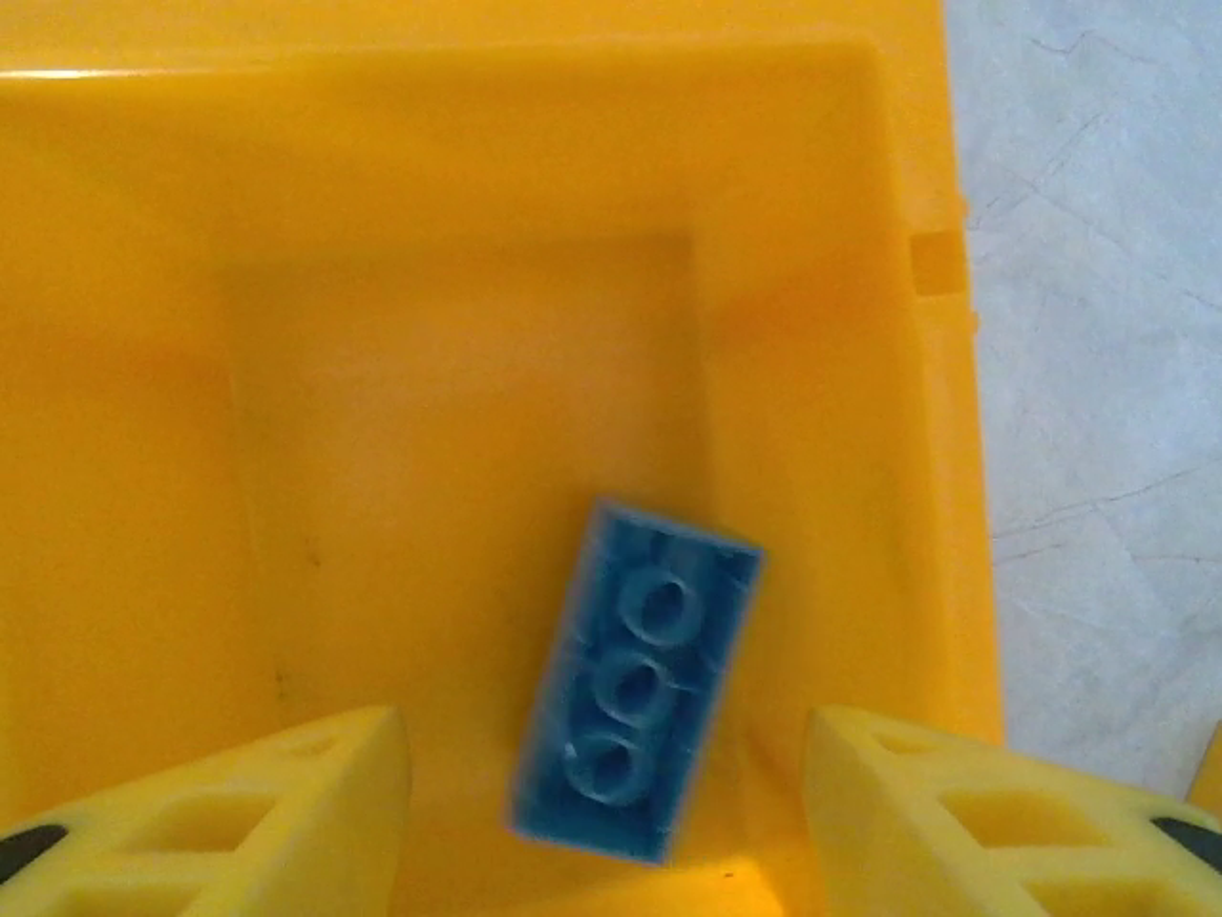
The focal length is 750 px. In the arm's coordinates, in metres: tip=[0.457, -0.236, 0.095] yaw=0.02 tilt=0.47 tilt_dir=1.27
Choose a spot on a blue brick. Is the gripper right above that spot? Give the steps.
Blue brick: pixel (640, 677)
Going straight down, the gripper lands at: (571, 665)
Error right in the image ≈ 0.012 m
Error up in the image ≈ -0.002 m
Image right, in the arm's axes = (cos(yaw), sin(yaw)) = (cos(0.02), sin(0.02)) = (1.000, 0.020)
Image up, in the arm's axes = (-sin(yaw), cos(yaw)) = (-0.020, 1.000)
Move = error right * image right + error up * image up = 0.012 * (1.000, 0.020) + (-0.002) * (-0.020, 1.000) = (0.012, -0.002) m
Target = tip + move = (0.457, -0.236) + (0.012, -0.002) = (0.469, -0.238) m
Length of the move = sqrt(0.012^2 + (-0.002)^2) = 0.012 m
Lined up (within 0.02 m)? 0.012 < 0.02, so yes
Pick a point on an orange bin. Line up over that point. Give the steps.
Orange bin: pixel (821, 383)
Going straight down, the gripper lands at: (571, 665)
Error right in the image ≈ 0.035 m
Error up in the image ≈ 0.046 m
Image right, in the arm's axes = (cos(yaw), sin(yaw)) = (cos(0.02), sin(0.02)) = (1.000, 0.020)
Image up, in the arm's axes = (-sin(yaw), cos(yaw)) = (-0.020, 1.000)
Move = error right * image right + error up * image up = 0.035 * (1.000, 0.020) + 0.046 * (-0.020, 1.000) = (0.034, 0.047) m
Target = tip + move = (0.457, -0.236) + (0.034, 0.047) = (0.491, -0.189) m
Length of the move = sqrt(0.034^2 + 0.047^2) = 0.058 m
Already lined up (within 0.02 m)? 0.058 >= 0.02, so no
